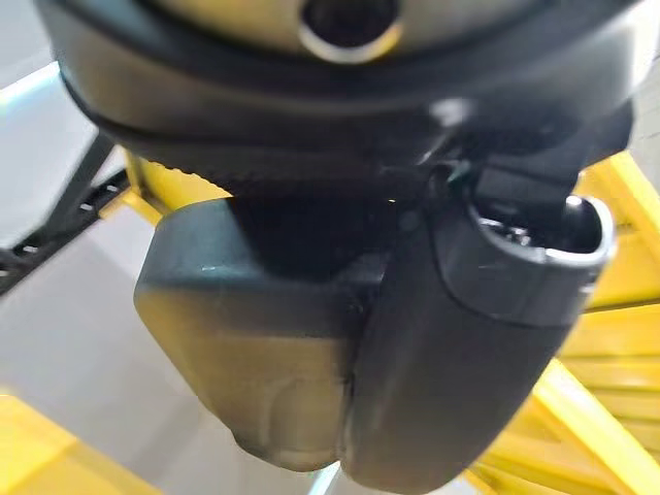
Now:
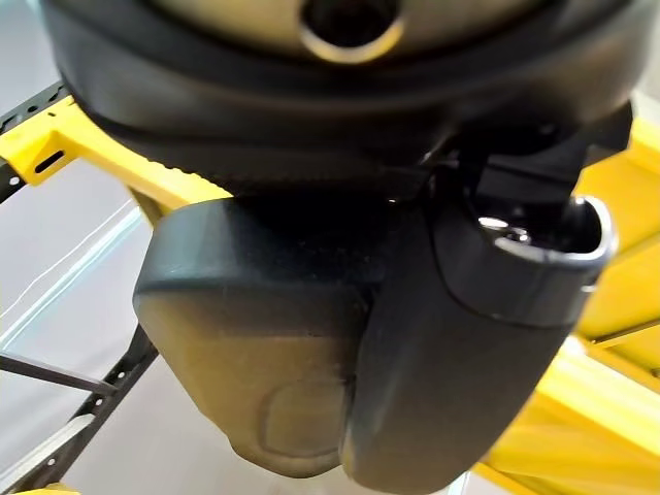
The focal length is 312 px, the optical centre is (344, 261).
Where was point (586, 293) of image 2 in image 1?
on the gripper
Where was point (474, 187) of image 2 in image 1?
on the gripper
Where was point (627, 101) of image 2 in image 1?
on the gripper
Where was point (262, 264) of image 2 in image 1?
moved
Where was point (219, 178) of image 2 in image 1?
on the gripper
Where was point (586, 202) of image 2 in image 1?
on the gripper
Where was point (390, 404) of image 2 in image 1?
on the gripper
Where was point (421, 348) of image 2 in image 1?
on the gripper
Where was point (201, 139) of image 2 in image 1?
on the gripper
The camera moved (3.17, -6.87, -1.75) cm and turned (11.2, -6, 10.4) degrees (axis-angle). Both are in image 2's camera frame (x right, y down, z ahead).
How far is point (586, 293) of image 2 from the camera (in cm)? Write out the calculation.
In image 1: it moves with the camera, so can't triangulate
Depth by eye ≈ 5.7 cm
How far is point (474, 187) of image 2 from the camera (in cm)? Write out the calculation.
In image 1: it moves with the camera, so can't triangulate
Depth by eye ≈ 5.7 cm
